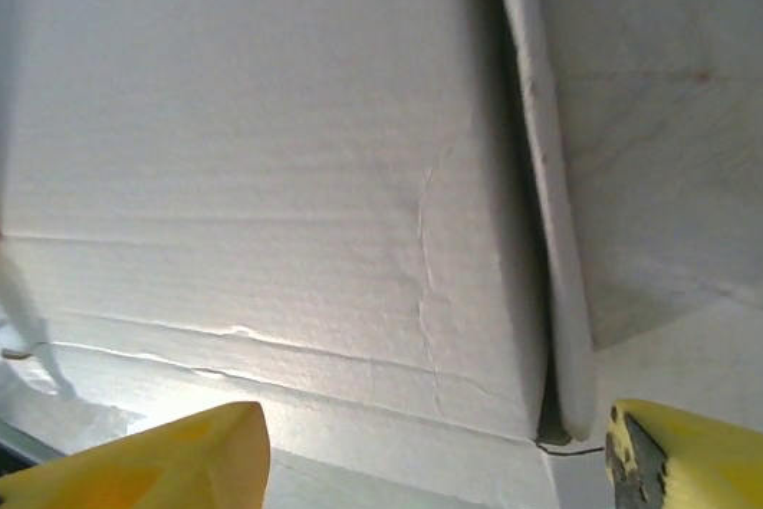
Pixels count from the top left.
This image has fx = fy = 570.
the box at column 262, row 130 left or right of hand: left
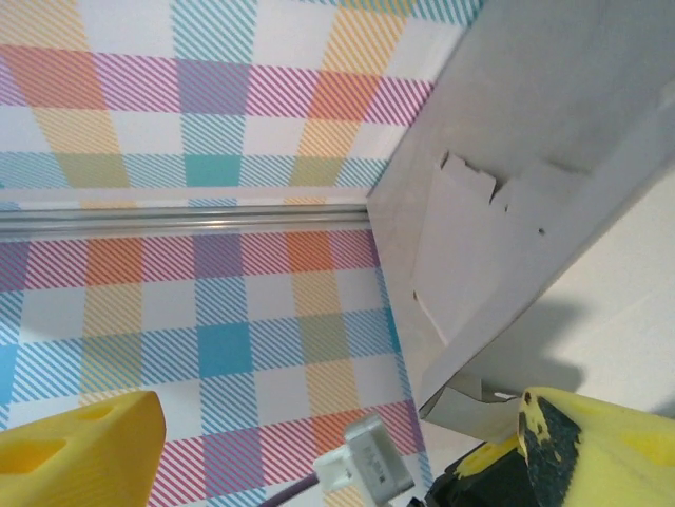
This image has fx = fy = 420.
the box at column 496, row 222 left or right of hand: right
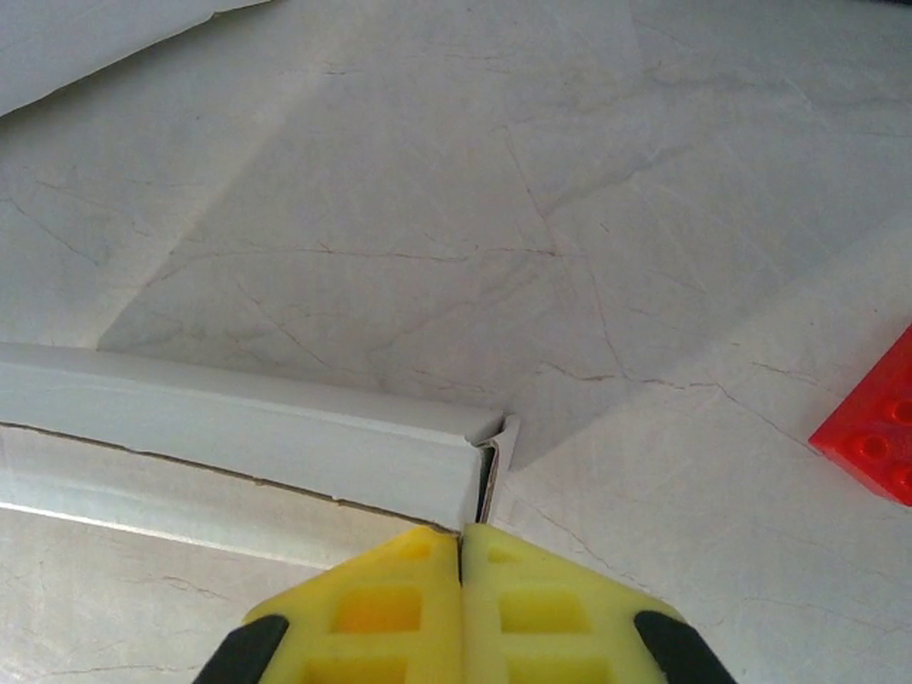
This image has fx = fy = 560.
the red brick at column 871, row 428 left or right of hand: right
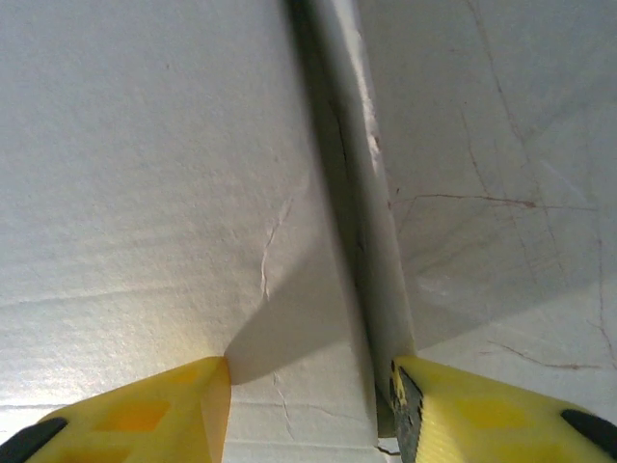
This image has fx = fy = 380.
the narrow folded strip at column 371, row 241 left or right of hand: right
